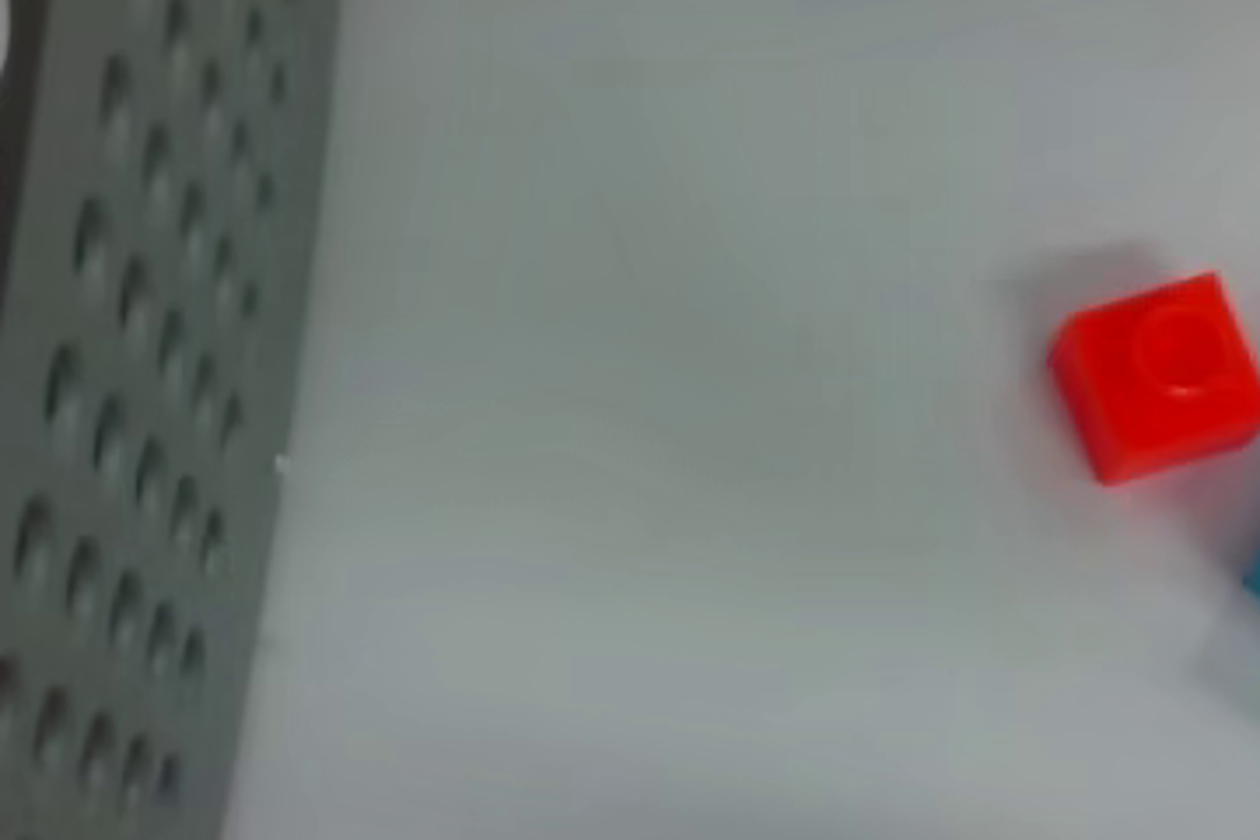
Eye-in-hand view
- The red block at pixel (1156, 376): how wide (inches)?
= 0.7
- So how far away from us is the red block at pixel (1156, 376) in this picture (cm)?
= 20.3
